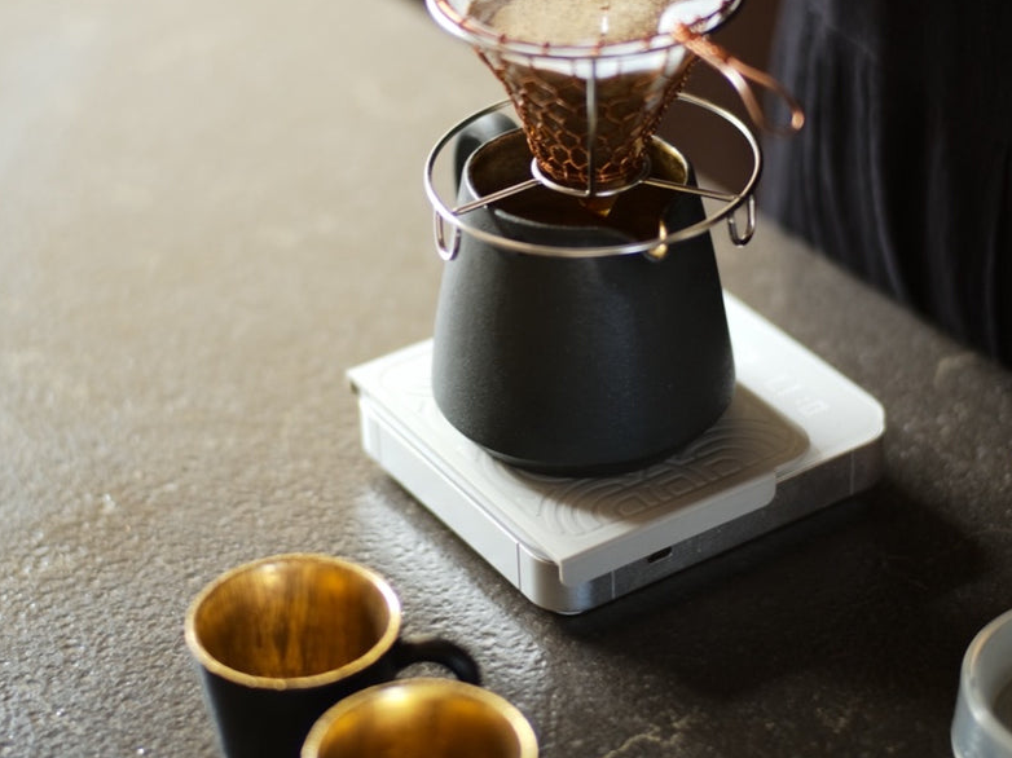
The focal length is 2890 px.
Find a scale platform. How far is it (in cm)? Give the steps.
Location: (639, 510)
Edges: (404, 488), (878, 450)
Size in pixels = √((878 − 404)² + (488 − 450)²) = 476 px
Actual size ≈ 16.5 cm
Distance = focal length × actual size / size in pixels = 2890 × 16.5 / 476 = 100.2 cm
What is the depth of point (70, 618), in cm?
100.1
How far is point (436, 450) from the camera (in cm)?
101.8
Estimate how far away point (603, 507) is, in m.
0.982
